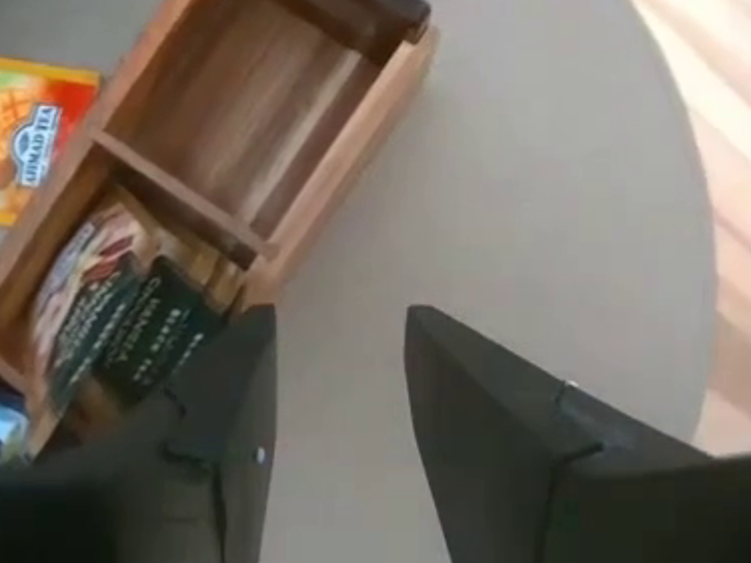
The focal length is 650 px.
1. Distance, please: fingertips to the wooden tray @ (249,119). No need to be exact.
14 centimeters from the fingertips.
